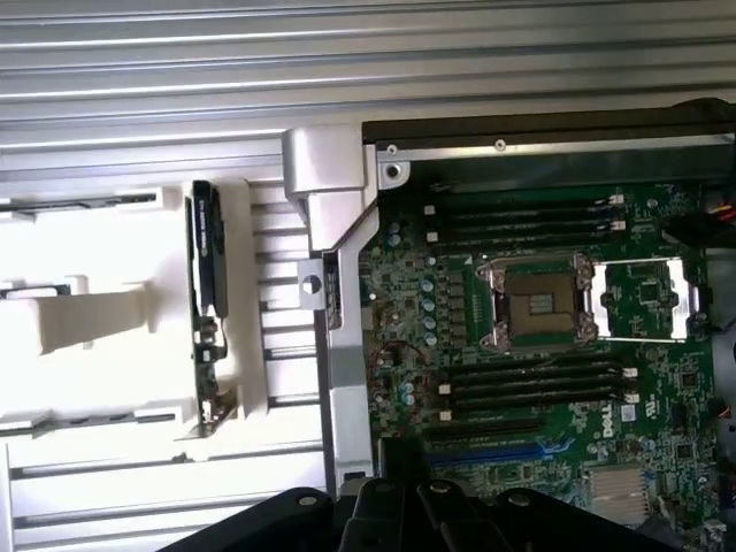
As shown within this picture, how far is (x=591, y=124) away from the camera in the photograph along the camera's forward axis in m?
0.211

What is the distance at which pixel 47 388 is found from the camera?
35.2cm

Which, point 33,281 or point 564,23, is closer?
point 33,281

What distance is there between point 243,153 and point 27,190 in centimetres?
17.5

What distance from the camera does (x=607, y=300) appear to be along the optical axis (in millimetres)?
368

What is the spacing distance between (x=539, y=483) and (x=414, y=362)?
0.144 m

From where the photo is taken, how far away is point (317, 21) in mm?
369

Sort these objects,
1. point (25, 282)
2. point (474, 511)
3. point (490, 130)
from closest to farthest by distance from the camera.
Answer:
point (474, 511)
point (490, 130)
point (25, 282)

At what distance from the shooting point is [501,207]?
0.363m

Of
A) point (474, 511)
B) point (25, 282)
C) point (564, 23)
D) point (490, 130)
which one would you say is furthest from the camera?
point (564, 23)

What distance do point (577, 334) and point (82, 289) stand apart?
394 mm

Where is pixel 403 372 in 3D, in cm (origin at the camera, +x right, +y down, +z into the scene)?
(2.9, 7.2, 36.2)

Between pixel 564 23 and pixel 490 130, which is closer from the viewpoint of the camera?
pixel 490 130

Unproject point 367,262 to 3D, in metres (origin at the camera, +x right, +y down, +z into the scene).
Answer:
(0.000, -0.015, 0.360)

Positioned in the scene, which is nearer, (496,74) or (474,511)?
(474,511)

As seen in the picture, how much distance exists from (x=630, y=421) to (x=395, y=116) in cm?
31.9

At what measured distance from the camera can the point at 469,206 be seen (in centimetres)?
36.1

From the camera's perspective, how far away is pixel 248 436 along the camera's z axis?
36.6cm

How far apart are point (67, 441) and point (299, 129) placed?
0.325 metres

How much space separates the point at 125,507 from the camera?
1.187ft

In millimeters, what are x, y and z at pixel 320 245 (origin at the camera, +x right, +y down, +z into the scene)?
(-22, -17, 211)

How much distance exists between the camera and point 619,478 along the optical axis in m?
0.364

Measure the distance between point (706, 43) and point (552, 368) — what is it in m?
0.310
